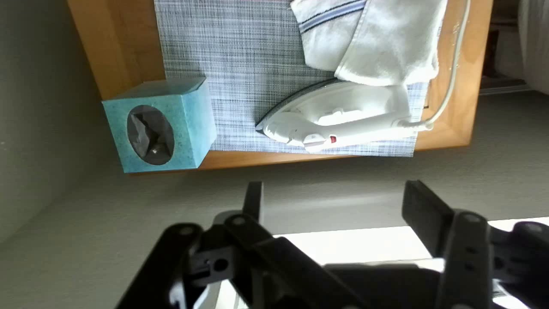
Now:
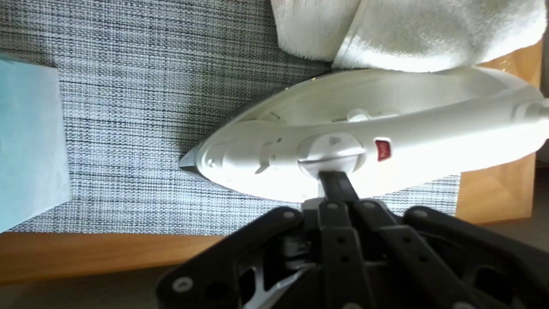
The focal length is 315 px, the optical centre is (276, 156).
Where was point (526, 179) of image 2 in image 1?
[466, 123]
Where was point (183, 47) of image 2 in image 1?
[262, 62]
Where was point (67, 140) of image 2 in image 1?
[213, 109]
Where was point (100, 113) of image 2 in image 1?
[226, 96]
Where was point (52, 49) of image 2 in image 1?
[203, 68]
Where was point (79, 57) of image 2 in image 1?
[215, 71]
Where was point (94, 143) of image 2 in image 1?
[224, 110]
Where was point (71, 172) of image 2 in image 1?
[216, 124]
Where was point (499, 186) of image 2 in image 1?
[447, 127]
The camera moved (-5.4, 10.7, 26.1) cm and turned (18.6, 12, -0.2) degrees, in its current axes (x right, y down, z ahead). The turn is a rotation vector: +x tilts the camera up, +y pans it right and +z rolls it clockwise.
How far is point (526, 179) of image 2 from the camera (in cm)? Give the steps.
In image 1: (466, 123)
Lens distortion: small
Corrected for the turn = (466, 123) rotated by (-18.6, -12, 0.2) degrees = (387, 226)
Parallax in x = 387 - 526 = -139 px
Pixels from centre = 387 - 276 = 111 px
Depth = (focal length * move right - pixels from centre * move ahead) / parallax = (315 * (-5.4) - 111 * 26.1) / (-139) = (-1701 - 2897.1) / (-139) = -4598.1 / (-139) = 33.1 cm
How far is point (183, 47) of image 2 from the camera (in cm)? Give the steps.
In image 1: (262, 62)
Lens distortion: small
Corrected for the turn = (262, 62) rotated by (-18.6, -12, 0.2) degrees = (196, 166)
Parallax in y = 166 - 47 = 119 px
Pixels from centre = 166 - 156 = 10 px
Depth = (focal length * move down - pixels from centre * move ahead) / parallax = (315 * 10.7 - 10 * 26.1) / 119 = (3370.5 - 261) / 119 = 3109.5 / 119 = 26.1 cm
